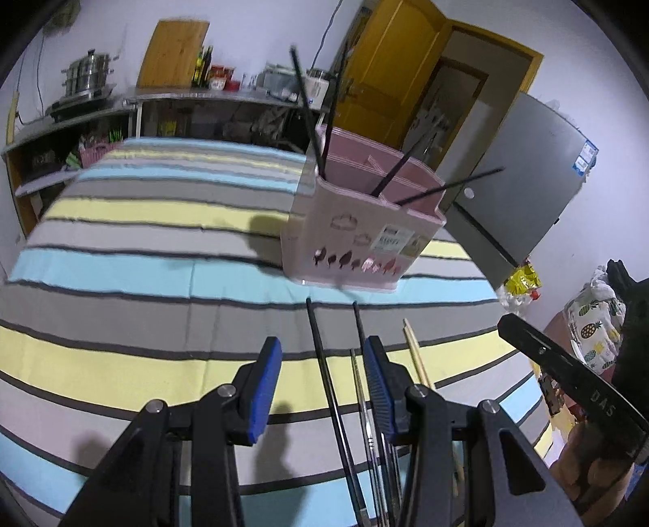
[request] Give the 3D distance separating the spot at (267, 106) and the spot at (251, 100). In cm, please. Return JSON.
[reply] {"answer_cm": 44}
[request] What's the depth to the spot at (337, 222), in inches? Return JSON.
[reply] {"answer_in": 8}
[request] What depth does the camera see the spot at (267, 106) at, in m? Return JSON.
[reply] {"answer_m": 1.29}
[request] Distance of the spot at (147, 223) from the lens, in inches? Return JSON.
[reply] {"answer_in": 9}
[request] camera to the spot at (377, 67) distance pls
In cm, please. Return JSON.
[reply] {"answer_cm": 117}
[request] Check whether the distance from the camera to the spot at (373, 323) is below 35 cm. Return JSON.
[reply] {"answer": true}
